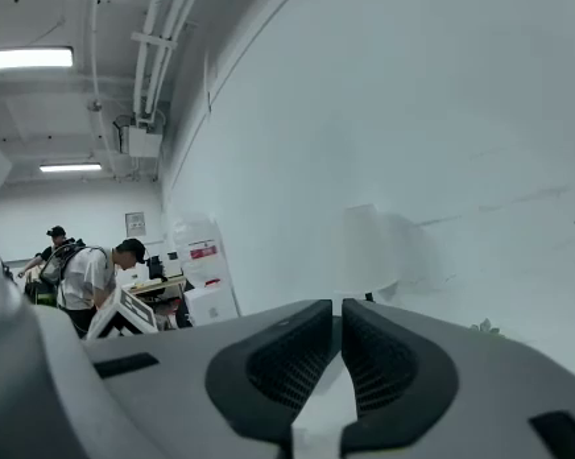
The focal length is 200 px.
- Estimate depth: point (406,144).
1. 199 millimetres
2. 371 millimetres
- 2
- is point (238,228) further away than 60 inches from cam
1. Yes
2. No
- 2
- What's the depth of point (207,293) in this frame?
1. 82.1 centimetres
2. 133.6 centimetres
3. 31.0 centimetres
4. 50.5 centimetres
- 2
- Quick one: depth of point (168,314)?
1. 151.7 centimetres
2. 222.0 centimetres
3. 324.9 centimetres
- 2
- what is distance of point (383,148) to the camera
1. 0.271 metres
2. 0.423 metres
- 2
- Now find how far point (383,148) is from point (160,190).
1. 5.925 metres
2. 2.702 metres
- 1
